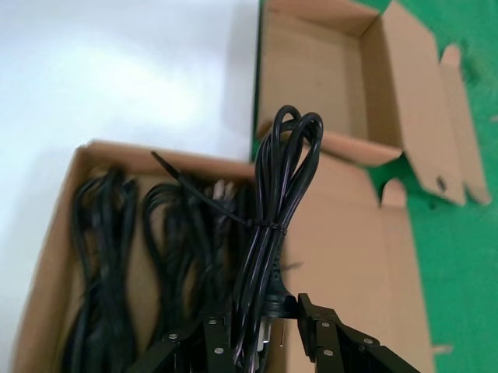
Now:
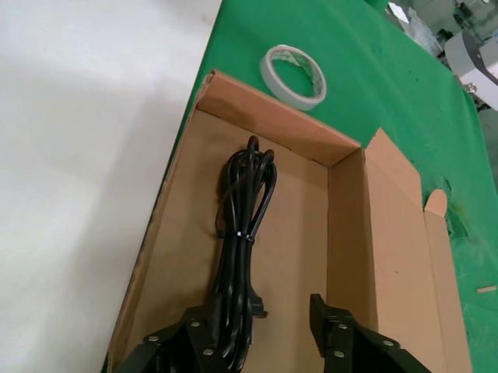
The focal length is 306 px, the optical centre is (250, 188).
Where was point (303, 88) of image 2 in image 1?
out of view
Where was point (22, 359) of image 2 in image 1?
[217, 129]
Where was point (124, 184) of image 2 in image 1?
[237, 53]
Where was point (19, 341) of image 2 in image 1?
[213, 122]
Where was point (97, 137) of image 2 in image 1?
[216, 30]
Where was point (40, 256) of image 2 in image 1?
[209, 87]
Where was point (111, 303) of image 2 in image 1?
[247, 109]
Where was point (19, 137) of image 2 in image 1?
[181, 33]
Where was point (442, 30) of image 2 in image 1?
out of view
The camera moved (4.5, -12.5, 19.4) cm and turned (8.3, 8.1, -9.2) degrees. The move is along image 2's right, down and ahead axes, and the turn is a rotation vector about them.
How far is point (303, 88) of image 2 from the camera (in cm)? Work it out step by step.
Match in image 1: out of view, so can't triangulate
Depth by eye ≈ 40.0 cm
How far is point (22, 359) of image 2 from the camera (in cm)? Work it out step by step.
Match in image 1: (217, 129)
Lens distortion: small
With the camera's turn undone = (217, 129) rotated by (-8.3, -8.1, 9.2) degrees = (180, 165)
Parallax in y = 165 - 359 = -194 px
Pixels from centre = 165 - 188 = -23 px
Depth = (focal length × move down - pixels from centre × move ahead) / parallax = (306 × (-12.5) - (-23) × 19.4) / (-194) = (-3825 - (-446.2)) / (-194) = -3378.8 / (-194) = 17.4 cm
